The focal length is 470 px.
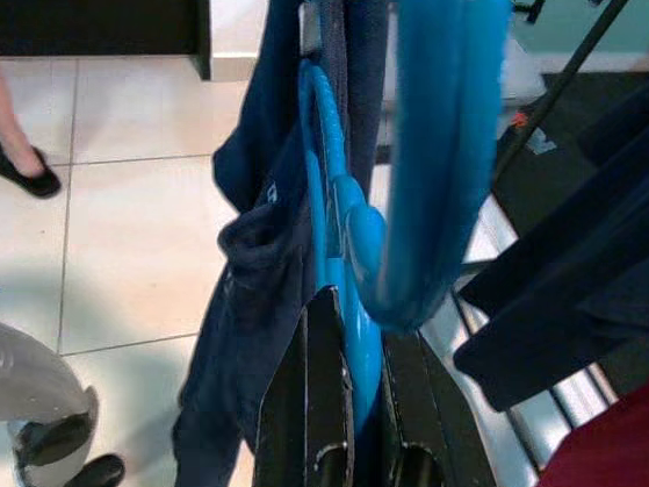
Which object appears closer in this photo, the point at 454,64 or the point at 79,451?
the point at 454,64

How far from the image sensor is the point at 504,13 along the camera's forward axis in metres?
0.05

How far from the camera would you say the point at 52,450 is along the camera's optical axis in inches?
19.79

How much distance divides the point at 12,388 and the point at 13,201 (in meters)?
0.80

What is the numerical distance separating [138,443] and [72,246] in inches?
16.90

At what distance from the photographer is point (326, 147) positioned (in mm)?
122

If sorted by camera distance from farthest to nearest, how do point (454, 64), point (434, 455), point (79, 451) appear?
point (79, 451), point (434, 455), point (454, 64)

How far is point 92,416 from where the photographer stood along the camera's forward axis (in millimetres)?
551

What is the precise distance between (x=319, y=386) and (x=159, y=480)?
854 mm

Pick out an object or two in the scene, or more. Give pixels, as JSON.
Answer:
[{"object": "shirt", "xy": [253, 256]}, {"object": "hanger hook", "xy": [439, 140]}]

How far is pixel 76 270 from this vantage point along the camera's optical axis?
95.6 centimetres

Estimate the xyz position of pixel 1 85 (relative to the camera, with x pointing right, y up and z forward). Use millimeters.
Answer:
(-610, 298, 885)

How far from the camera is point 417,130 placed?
47mm

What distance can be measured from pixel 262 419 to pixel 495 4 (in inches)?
2.40

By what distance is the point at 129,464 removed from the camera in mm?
797

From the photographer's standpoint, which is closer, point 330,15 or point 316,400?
point 316,400

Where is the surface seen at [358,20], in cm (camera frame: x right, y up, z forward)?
(1.0, 7.1, 15.4)

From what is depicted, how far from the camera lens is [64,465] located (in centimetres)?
53.9
